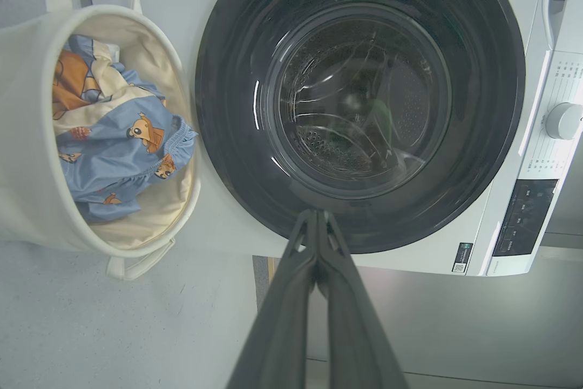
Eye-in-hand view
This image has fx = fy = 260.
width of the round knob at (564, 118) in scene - 5 centimeters
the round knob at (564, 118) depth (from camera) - 39 centimeters
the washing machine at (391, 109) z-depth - 44 centimeters
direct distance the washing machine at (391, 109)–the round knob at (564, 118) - 26 centimeters
